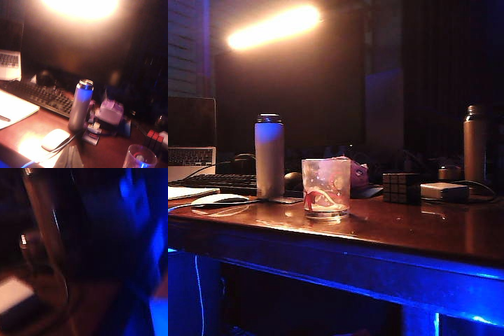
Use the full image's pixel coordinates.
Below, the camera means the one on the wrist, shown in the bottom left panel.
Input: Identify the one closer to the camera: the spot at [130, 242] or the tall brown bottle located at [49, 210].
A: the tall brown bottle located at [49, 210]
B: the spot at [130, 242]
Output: A
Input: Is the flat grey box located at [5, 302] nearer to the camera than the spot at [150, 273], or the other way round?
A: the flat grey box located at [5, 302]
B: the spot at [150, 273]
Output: A
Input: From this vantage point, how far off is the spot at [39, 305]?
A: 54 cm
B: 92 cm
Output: A
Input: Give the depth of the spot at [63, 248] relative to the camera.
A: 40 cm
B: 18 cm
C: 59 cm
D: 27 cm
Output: C
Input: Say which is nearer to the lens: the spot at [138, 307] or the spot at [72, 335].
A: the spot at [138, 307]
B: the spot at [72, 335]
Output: B
